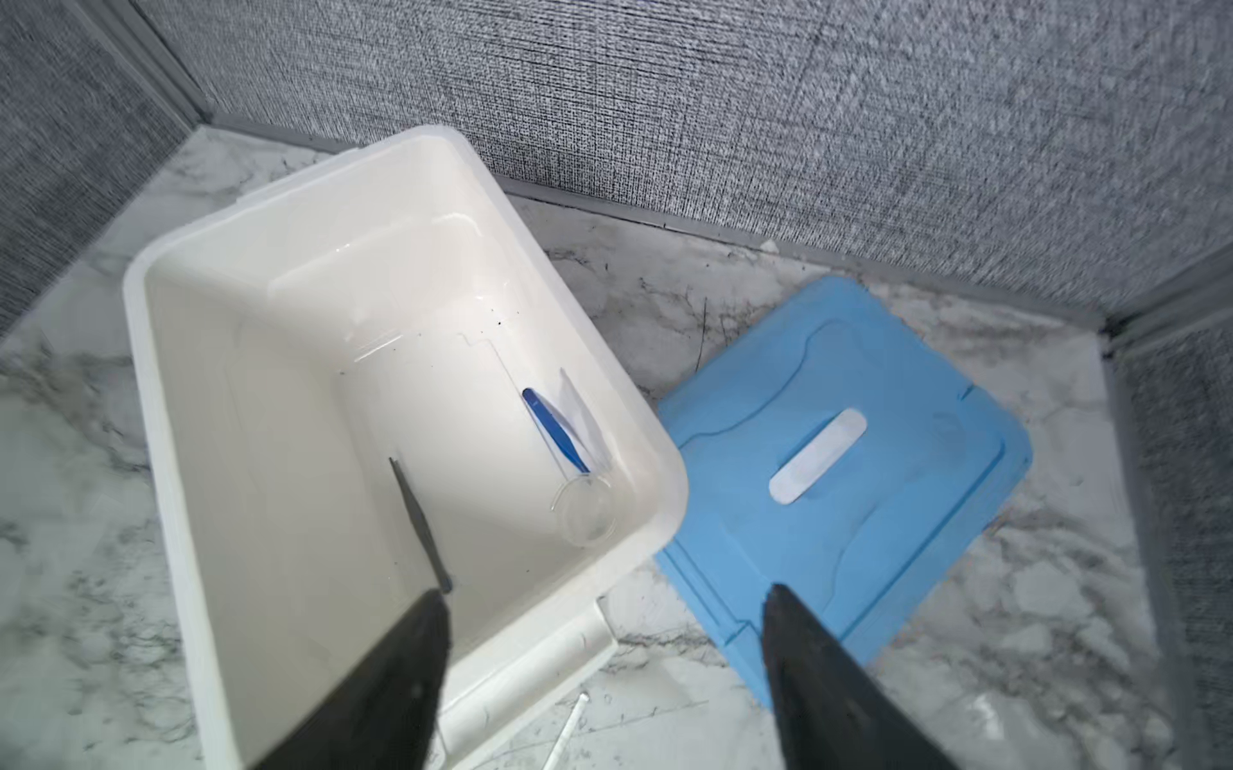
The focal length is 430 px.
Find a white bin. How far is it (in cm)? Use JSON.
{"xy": [349, 319], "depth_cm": 39.8}
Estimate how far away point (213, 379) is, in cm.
28.3
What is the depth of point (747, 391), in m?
0.405
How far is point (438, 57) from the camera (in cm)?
46.8
